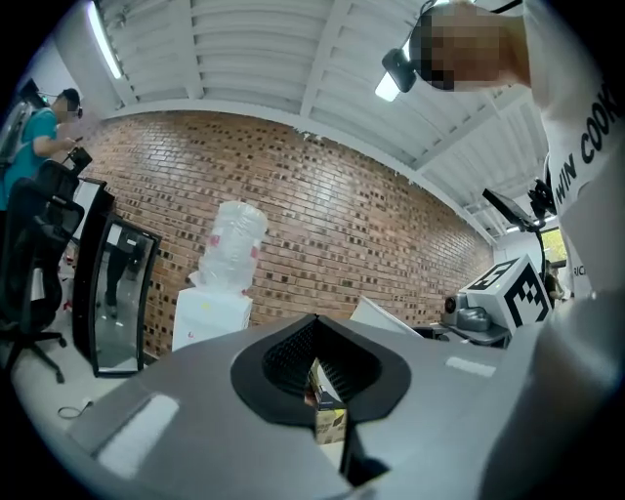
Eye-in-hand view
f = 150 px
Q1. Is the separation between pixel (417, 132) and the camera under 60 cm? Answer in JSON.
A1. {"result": false}

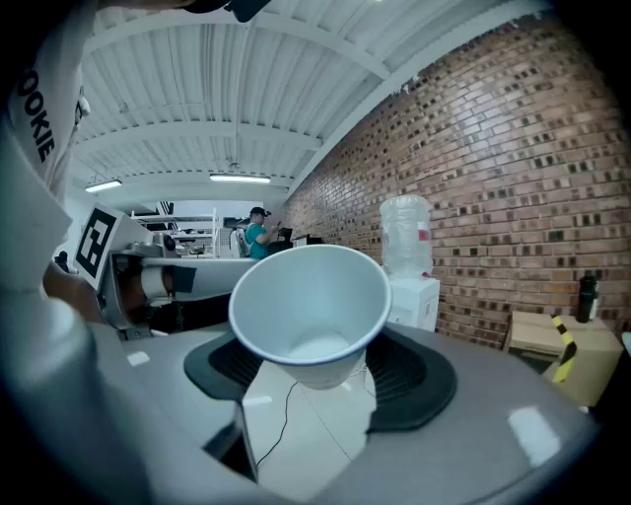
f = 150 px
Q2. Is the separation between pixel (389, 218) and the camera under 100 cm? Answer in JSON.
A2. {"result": true}

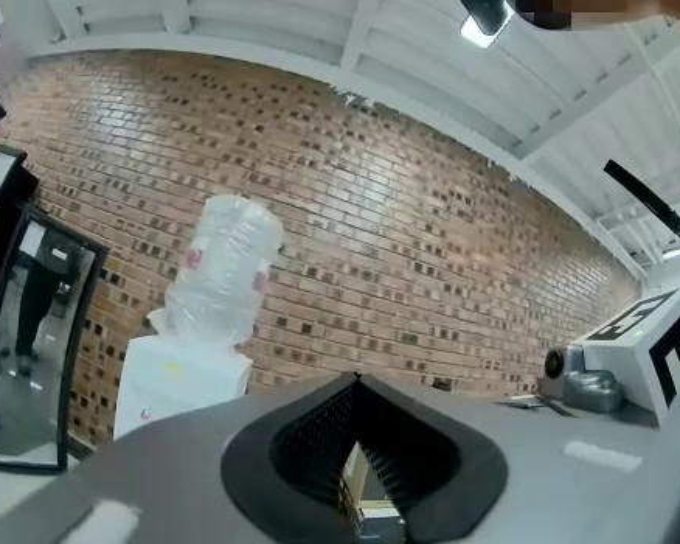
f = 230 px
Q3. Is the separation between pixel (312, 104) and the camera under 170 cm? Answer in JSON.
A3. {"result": true}

